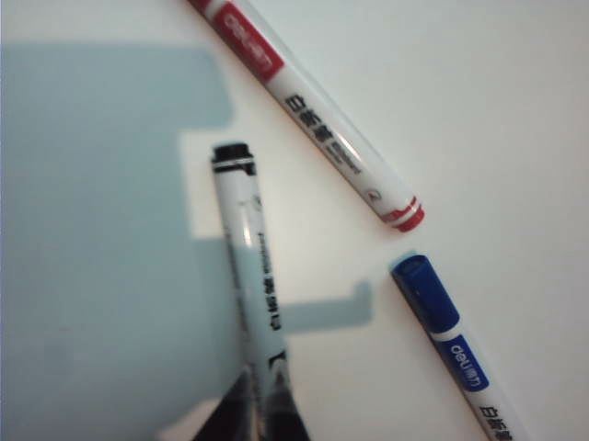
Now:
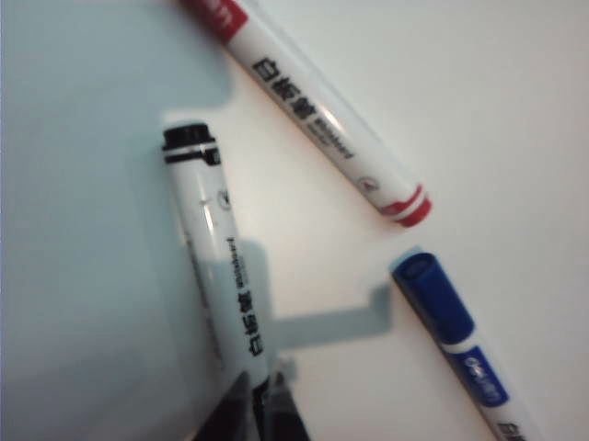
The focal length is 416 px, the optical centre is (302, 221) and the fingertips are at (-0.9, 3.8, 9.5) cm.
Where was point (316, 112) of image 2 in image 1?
[333, 137]
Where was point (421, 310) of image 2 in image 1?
[413, 302]
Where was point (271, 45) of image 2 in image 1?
[300, 84]
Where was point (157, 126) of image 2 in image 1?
[206, 143]
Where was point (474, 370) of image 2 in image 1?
[458, 357]
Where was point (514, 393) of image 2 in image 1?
[494, 379]
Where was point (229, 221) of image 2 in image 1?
[260, 220]
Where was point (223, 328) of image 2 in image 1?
[251, 306]
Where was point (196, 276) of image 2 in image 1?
[231, 262]
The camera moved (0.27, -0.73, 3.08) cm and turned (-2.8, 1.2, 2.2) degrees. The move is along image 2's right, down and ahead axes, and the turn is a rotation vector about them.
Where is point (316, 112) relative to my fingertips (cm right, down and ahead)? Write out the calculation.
Match in image 1: (333, 137)
Lens distortion: small
Without the rotation = (333, 137) rotated by (2.8, -1.2, -2.2) degrees = (321, 115)
Disparity in x = 321 - 316 = 5 px, too small to triangulate
Depth ≈ 12.2 cm
Right of the camera = (x - centre x) * depth / focal length = (316 - 302) * 12.2 / 416 = 0.4 cm
Down from the camera = (y - centre y) * depth / focal length = (112 - 221) * 12.2 / 416 = -3.2 cm
Offset = (right, down, depth) - fingertips = (0.4, -3.2, 12.2) - (-0.9, 3.8, 9.5) = (1.3, -7.0, 2.7) cm
Between the fingers? no
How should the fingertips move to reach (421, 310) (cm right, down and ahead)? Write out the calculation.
Match in image 1: (413, 302)
Lens distortion: small
Without the rotation = (413, 302) rotated by (2.8, -1.2, -2.2) degrees = (405, 277)
Disparity in y = 277 - 310 = -33 px
Pixels from centre = 277 - 221 = 56 px
Depth = (focal length * move down - pixels from centre * move ahead) / disparity = (416 * (-0.73) - 56 * 3.08) / (-33) = (-303.68 - 172.48) / (-33) = -476.16 / (-33) = 14.4 cm
Right of the camera = (x - centre x) * depth / focal length = (421 - 302) * 14.4 / 416 = 4.1 cm
Down from the camera = (y - centre y) * depth / focal length = (310 - 221) * 14.4 / 416 = 3.1 cm
Offset = (right, down, depth) - fingertips = (4.1, 3.1, 14.4) - (-0.9, 3.8, 9.5) = (5.0, -0.7, 4.9) cm
Between the fingers? no
